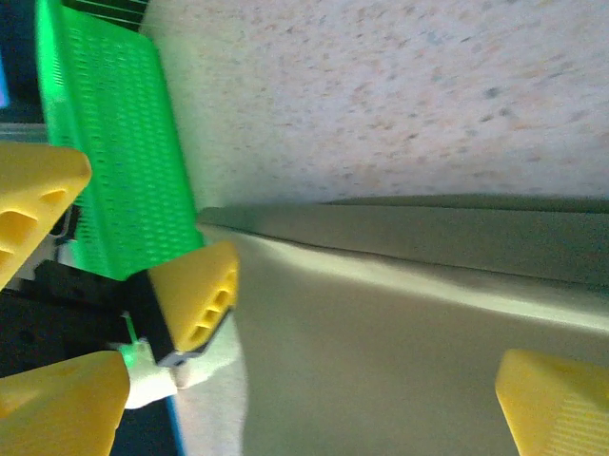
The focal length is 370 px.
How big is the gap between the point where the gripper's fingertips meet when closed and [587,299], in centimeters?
9.2

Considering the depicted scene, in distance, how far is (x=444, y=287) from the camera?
0.520 feet

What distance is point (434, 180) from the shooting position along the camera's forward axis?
16.0cm

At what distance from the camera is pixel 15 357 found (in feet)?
0.48

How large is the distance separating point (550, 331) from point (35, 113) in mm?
719

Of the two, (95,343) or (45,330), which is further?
(95,343)

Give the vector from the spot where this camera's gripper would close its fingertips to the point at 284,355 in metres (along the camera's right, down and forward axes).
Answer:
(-0.018, 0.061, 0.192)

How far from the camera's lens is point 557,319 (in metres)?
0.13

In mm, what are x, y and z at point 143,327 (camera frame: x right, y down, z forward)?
(-95, 56, 215)

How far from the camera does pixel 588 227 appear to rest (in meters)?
0.12

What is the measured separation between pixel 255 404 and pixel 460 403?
223 millimetres

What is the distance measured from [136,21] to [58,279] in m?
0.36

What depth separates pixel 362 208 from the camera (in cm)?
19.3

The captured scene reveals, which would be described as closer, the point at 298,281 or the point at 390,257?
the point at 390,257

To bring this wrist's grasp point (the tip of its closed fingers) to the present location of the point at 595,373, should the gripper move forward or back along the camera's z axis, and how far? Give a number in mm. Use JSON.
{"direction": "back", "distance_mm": 19}

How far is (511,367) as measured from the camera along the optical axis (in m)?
0.09

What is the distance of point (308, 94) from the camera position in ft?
0.71

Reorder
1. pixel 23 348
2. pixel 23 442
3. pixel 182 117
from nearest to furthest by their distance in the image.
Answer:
1. pixel 23 442
2. pixel 23 348
3. pixel 182 117

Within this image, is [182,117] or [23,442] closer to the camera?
[23,442]

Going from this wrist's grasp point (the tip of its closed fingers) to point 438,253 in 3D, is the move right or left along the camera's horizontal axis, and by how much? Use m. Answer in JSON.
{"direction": "right", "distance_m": 0.055}

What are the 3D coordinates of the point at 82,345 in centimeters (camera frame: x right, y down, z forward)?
(-10.9, 5.6, 18.0)

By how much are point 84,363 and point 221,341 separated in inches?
12.59

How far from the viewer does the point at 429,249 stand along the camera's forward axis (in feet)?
0.53

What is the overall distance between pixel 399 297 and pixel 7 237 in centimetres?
15.9

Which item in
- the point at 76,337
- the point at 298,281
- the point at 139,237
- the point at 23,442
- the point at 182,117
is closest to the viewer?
the point at 23,442

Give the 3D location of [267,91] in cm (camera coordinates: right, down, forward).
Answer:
(-2.5, -9.4, 24.8)
